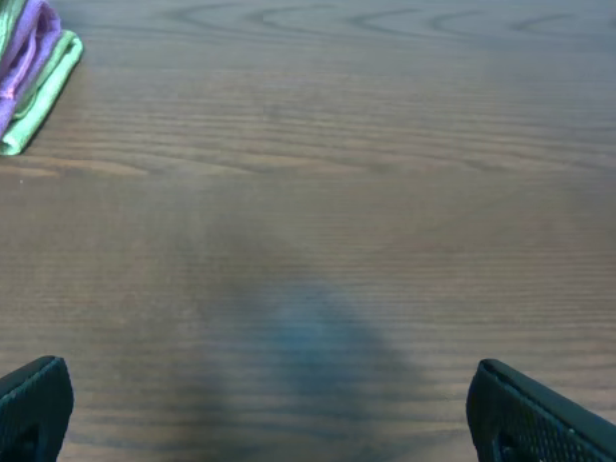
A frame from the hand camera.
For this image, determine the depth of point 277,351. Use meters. 0.227 m
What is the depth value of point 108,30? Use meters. 0.419 m
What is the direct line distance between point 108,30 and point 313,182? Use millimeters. 286 mm
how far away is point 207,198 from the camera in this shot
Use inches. 11.4 in
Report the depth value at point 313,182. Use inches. 12.3 in
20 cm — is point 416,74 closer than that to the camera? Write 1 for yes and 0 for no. 0
